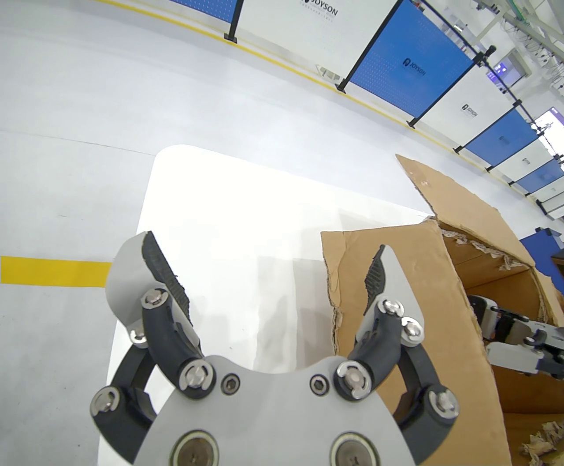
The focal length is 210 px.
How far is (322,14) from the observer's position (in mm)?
1953

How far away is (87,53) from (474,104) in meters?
4.429

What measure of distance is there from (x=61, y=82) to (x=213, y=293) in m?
1.640

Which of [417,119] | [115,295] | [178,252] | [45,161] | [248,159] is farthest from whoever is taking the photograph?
[417,119]

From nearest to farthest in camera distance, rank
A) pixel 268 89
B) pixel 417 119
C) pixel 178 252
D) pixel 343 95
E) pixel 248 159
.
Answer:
1. pixel 178 252
2. pixel 248 159
3. pixel 268 89
4. pixel 343 95
5. pixel 417 119

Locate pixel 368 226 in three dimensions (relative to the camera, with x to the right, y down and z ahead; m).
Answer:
(0.198, -0.023, 0.439)

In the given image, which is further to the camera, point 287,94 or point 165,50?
point 287,94

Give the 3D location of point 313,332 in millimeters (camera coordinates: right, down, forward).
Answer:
(53, 125, 277)

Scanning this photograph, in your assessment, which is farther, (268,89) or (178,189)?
(268,89)

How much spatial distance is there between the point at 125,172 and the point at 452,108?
4.071 m

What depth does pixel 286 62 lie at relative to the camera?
2282 millimetres

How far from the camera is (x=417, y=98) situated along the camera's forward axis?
277.2cm

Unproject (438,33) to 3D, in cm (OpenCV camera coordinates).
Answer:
(185.2, -229.9, 211.5)

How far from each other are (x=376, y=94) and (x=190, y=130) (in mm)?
2660

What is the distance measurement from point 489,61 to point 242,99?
10.579ft

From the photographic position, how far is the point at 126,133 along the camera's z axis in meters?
1.068

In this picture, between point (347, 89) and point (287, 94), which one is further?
point (347, 89)

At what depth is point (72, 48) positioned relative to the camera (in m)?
1.168

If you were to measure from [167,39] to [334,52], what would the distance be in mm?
1739

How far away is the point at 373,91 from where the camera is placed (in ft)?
8.722

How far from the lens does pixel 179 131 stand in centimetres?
121.9

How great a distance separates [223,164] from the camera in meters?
0.345

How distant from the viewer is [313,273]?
12.66 inches
